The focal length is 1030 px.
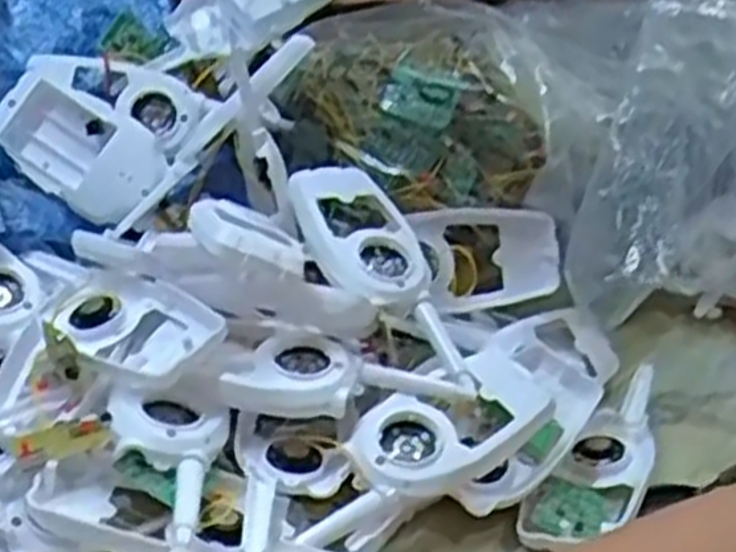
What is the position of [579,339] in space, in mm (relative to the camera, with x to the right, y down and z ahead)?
(127, 38, 624)

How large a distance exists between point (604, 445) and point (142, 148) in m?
0.321

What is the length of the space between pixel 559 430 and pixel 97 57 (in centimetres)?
36.2

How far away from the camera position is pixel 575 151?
0.599 m

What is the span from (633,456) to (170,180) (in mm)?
304

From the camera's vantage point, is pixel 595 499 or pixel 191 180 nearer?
pixel 595 499

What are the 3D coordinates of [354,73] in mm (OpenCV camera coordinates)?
(-8, -122, 622)

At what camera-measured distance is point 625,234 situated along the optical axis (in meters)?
0.563

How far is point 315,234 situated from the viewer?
22.33 inches

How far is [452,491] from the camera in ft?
1.650

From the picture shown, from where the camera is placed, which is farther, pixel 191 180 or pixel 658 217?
pixel 191 180

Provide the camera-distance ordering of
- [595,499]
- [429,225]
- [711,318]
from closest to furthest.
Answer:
[595,499]
[429,225]
[711,318]

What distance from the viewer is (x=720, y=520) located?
0.830ft

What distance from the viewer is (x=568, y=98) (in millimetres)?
597

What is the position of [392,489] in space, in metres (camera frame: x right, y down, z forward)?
(0.011, 0.099, 0.477)

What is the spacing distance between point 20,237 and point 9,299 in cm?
4.5

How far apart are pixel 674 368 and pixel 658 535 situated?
416 mm

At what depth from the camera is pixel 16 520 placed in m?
0.453

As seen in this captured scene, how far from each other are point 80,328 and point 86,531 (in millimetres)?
129

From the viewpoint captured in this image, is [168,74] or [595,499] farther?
[168,74]

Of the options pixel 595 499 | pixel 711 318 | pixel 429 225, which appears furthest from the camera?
pixel 711 318

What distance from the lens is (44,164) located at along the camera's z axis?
2.037ft

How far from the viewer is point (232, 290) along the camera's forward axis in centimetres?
52.9
